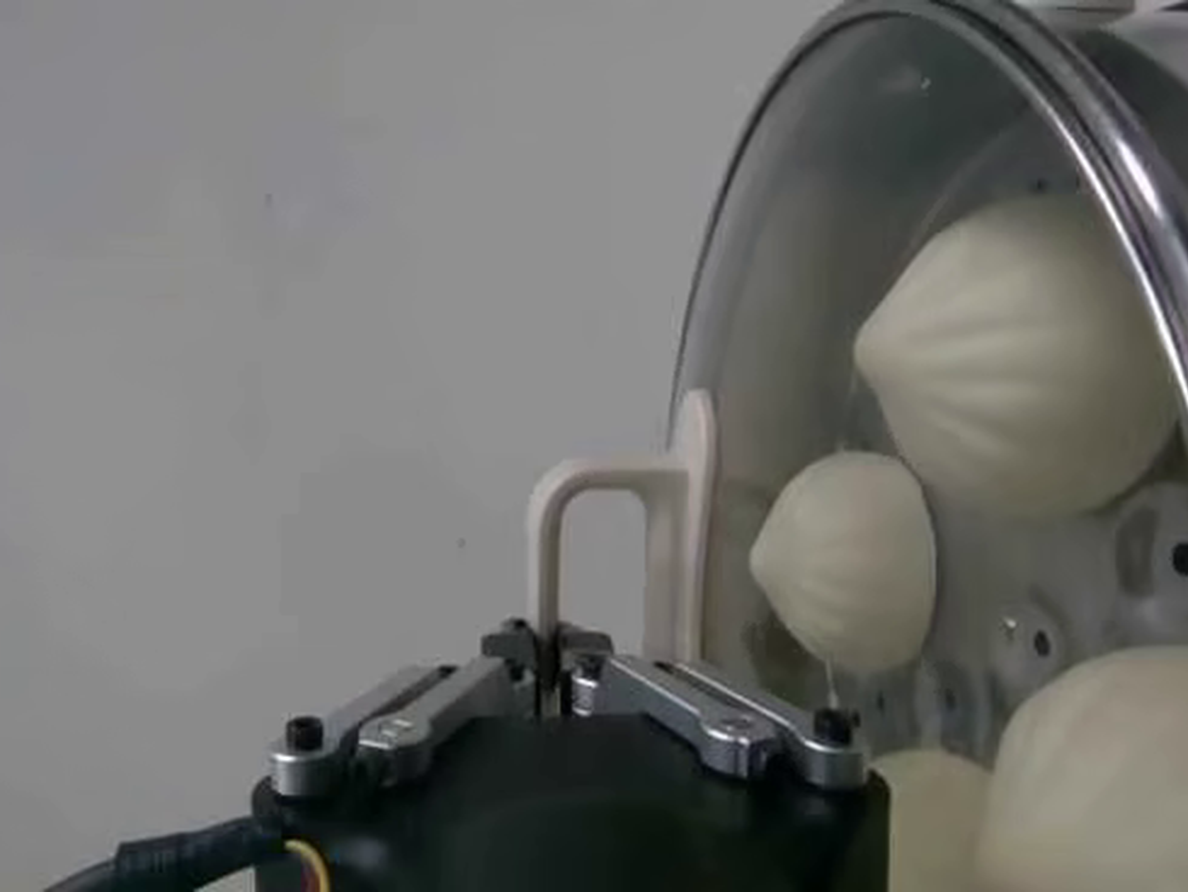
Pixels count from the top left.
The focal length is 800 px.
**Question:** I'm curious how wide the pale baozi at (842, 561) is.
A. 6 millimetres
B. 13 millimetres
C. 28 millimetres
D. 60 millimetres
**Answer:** D

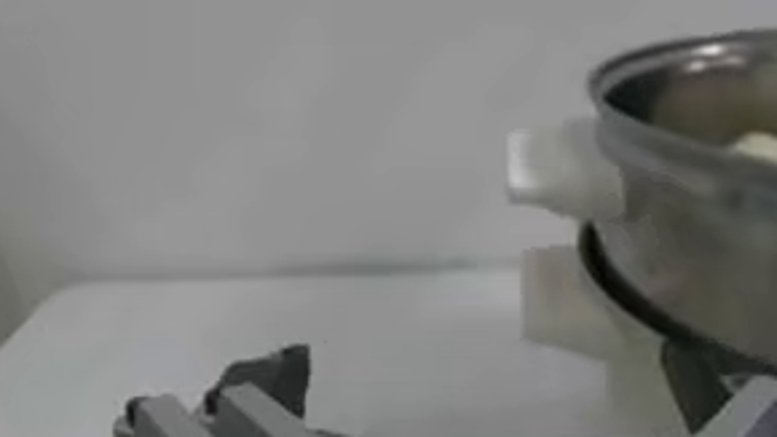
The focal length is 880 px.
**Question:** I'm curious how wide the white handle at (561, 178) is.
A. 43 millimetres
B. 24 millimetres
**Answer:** A

